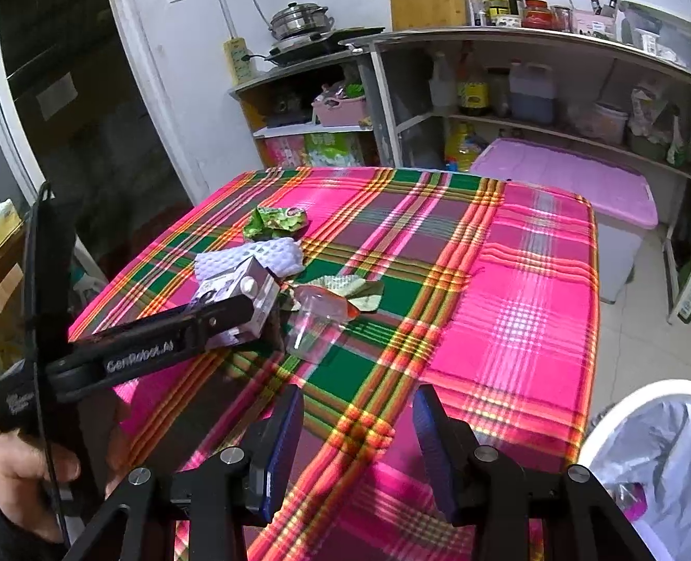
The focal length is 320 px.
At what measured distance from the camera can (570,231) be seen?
247mm

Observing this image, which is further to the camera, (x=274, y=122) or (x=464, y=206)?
(x=274, y=122)

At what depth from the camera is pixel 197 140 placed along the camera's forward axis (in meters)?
1.194

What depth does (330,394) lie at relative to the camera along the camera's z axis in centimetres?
19.1

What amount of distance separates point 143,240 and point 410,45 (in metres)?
1.957

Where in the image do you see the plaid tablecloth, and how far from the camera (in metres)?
(530, 298), 0.205 metres

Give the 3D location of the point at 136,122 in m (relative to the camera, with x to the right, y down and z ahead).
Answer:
(-1.868, -1.482, 2.174)

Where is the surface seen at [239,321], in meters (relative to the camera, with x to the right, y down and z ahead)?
(-0.066, 0.024, 0.190)

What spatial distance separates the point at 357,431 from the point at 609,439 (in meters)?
0.176

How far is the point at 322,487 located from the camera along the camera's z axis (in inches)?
5.71

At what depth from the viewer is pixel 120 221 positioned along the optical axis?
235.7cm

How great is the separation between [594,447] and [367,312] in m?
0.187

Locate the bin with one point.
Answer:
[670,397]

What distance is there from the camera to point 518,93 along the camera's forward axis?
2.650 feet

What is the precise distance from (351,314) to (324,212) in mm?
196

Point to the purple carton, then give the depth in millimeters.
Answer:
(233, 290), 199 millimeters

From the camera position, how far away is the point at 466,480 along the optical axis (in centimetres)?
6.4

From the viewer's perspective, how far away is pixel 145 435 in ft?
0.637

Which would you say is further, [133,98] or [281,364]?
[133,98]

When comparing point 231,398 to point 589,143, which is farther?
point 589,143
